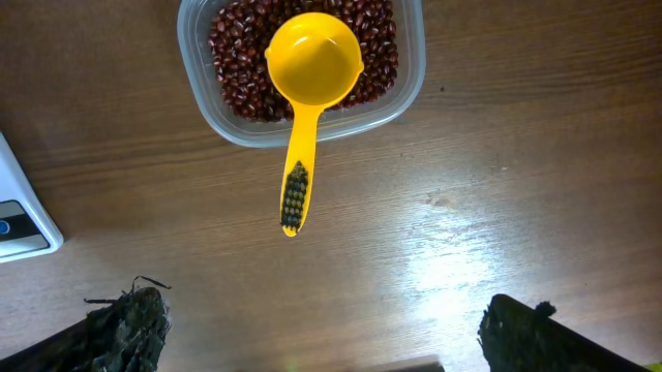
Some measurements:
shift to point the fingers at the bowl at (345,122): Right: 12 millimeters, up: 12 millimeters
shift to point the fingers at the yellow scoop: Left: 11 millimeters, up: 59 millimeters
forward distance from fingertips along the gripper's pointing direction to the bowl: 169 millimeters
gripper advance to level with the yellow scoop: 183 millimeters
